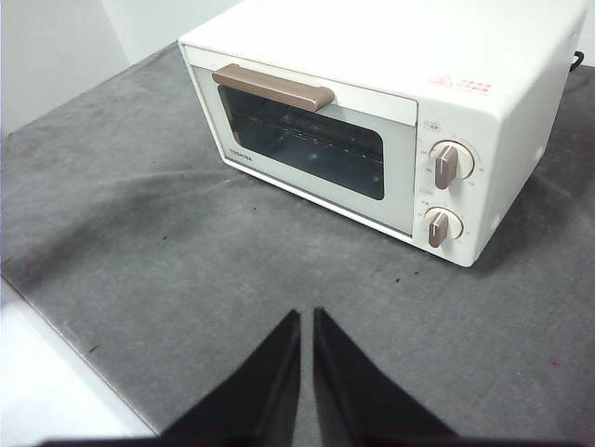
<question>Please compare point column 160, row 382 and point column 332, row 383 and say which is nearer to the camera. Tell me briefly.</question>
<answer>Looks like point column 332, row 383.</answer>
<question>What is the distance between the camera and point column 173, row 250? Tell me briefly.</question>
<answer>Roughly 526 millimeters.</answer>
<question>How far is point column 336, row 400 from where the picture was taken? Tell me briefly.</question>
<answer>About 82 millimeters from the camera.</answer>
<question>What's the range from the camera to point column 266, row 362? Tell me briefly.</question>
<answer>Maybe 89 millimeters.</answer>
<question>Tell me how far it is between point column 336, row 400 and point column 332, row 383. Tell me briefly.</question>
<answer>My estimate is 3 millimeters.</answer>
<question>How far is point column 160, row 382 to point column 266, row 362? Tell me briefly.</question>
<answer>Somewhere around 368 millimeters.</answer>
